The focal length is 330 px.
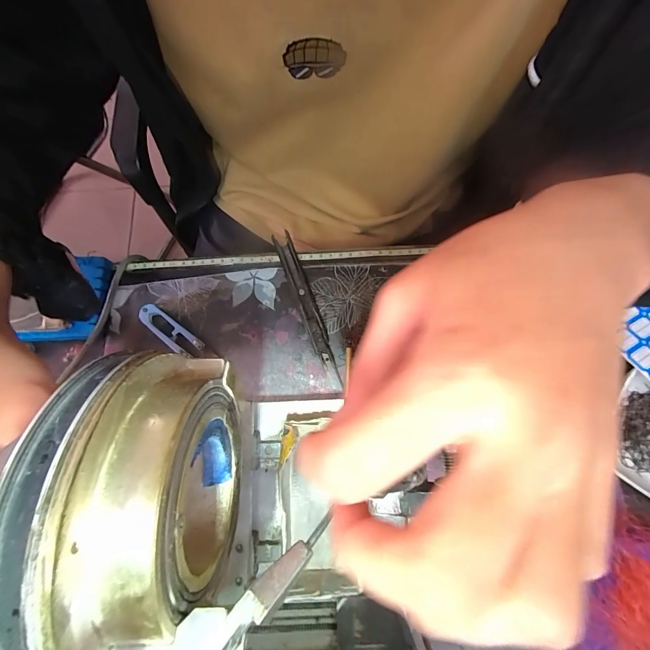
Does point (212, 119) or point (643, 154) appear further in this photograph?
point (212, 119)

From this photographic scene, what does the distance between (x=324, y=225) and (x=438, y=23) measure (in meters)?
0.250

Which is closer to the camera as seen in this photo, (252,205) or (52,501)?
(52,501)

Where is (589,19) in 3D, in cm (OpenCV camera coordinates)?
(14.6, -16.8, 18.0)

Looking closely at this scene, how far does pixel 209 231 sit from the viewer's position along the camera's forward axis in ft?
1.569

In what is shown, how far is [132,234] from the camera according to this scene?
1.075 metres

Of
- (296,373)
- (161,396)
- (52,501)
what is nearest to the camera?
(52,501)

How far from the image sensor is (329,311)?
31.6 centimetres

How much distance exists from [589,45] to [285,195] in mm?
327

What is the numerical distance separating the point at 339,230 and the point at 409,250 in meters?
0.141

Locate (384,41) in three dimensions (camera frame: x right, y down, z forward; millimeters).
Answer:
(42, -203, 234)

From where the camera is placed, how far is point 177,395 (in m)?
0.127

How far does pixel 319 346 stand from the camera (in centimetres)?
29.7

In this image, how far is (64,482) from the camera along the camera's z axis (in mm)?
91

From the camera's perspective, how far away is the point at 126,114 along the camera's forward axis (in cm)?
40.4

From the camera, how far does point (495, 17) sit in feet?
0.659

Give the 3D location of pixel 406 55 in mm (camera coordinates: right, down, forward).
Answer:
(60, -197, 239)

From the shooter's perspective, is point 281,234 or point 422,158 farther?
point 281,234

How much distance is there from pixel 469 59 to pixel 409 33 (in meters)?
0.045

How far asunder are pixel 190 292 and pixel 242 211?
0.192 meters

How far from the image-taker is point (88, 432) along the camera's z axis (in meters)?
0.100

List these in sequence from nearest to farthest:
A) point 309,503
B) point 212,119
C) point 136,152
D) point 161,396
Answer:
1. point 161,396
2. point 309,503
3. point 212,119
4. point 136,152

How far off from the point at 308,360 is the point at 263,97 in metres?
0.244
